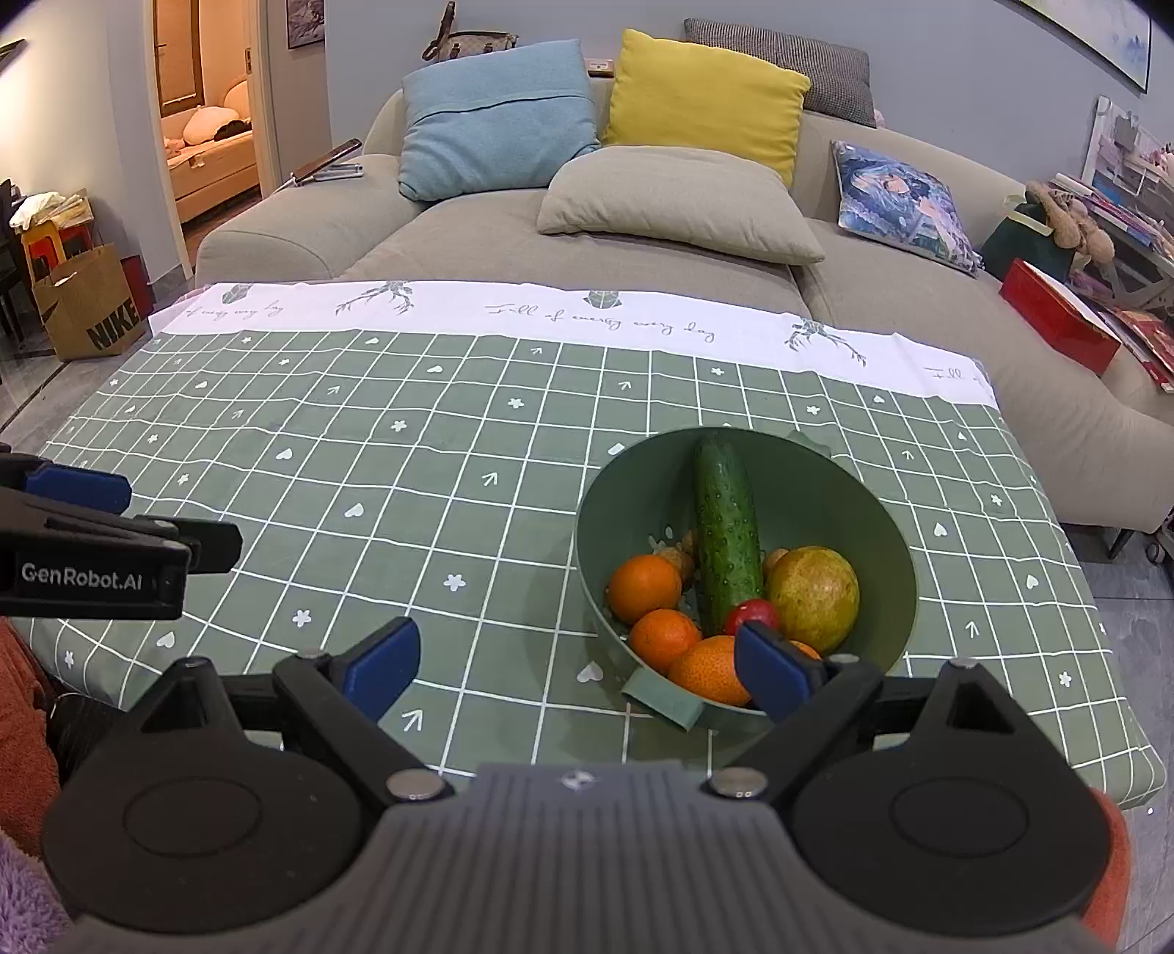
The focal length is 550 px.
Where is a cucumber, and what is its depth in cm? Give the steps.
Location: (727, 528)
Edge pixels: (697, 536), (757, 533)
Span in the image = √((757 - 697)² + (536 - 533)²) = 60 px
True span ≈ 3.6 cm
Distance = focal length × true span / span in the image = 550 × 3.6 / 60 = 33.0 cm
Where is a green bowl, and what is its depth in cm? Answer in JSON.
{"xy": [805, 498], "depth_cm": 34.1}
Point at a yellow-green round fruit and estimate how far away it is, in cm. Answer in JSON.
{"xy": [813, 588], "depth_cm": 28.6}
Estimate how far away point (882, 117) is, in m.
1.039
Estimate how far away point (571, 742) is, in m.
0.280
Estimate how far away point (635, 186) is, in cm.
77.8
